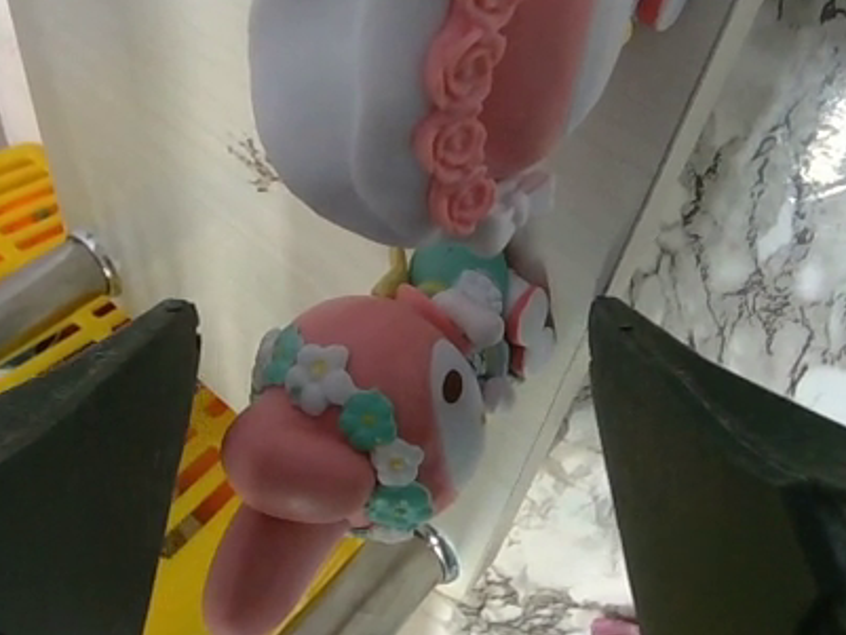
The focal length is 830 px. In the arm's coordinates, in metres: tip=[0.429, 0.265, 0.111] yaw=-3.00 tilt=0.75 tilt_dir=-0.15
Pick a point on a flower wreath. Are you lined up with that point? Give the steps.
Flower wreath: pixel (368, 418)
Where the gripper would land if it went straight down: (391, 322)
Error right in the image ~ 0.014 m (as if seen from straight overhead; perspective puts the point's pixel left of the landing spot)
Error up in the image ~ 0.004 m
Image right, in the arm's axes = (cos(yaw), sin(yaw)) = (cos(-3.00), sin(-3.00)) = (-0.990, -0.141)
Image up, in the arm's axes = (-sin(yaw), cos(yaw)) = (0.141, -0.990)
Move = error right * image right + error up * image up = 0.014 * (-0.990, -0.141) + 0.004 * (0.141, -0.990) = (-0.013, -0.006) m
New position = tip + move = (0.429, 0.265) + (-0.013, -0.006) = (0.416, 0.259) m
Distance to move = sqrt((-0.013)**2 + (-0.006)**2) = 0.014 m
Lined up (within 0.02 m)? 0.014 < 0.02, so yes
